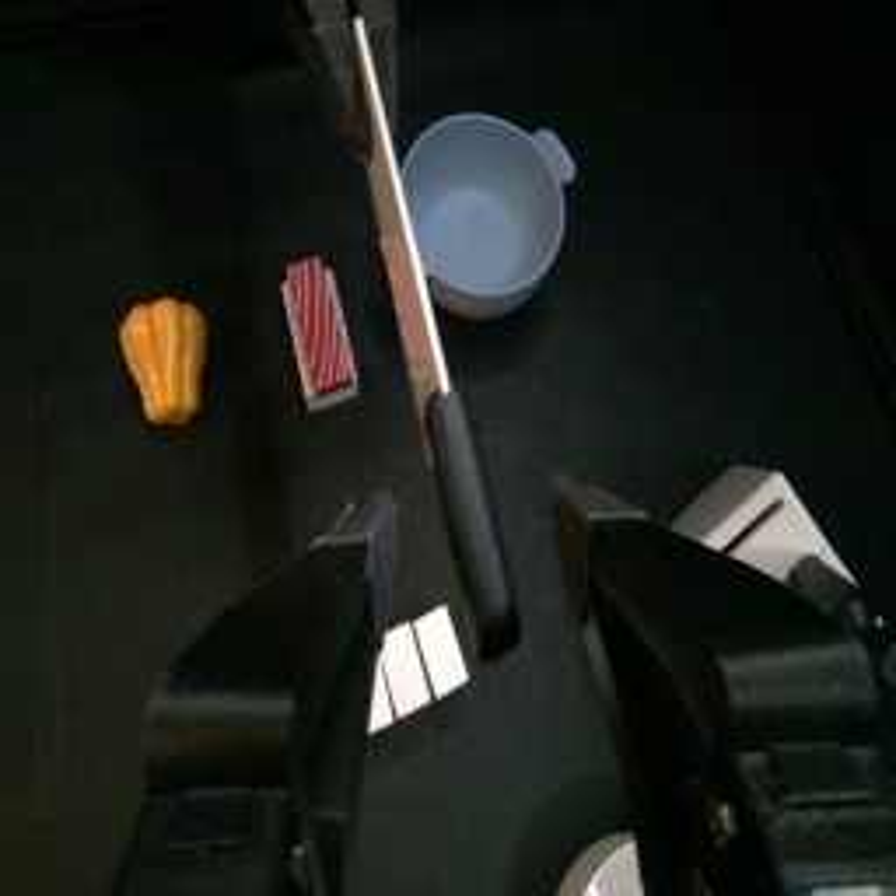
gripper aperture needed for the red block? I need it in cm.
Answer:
4.4
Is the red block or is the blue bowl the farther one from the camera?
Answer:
blue bowl
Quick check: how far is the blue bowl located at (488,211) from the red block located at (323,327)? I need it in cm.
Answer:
18.4
